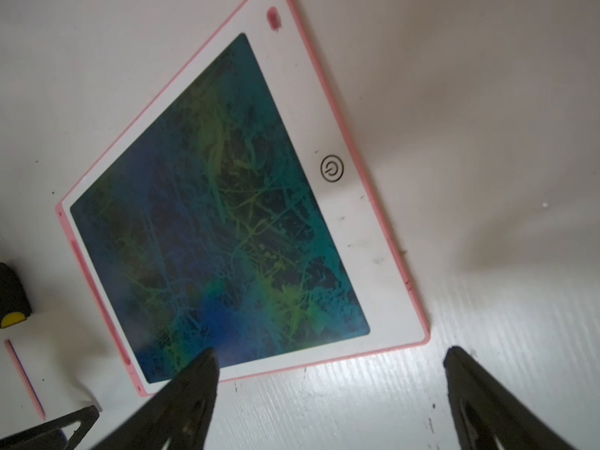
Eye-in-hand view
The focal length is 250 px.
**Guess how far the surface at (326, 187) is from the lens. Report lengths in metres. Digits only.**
0.136

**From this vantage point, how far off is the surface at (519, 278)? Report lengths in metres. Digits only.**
0.103

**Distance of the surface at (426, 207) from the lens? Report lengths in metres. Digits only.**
0.115

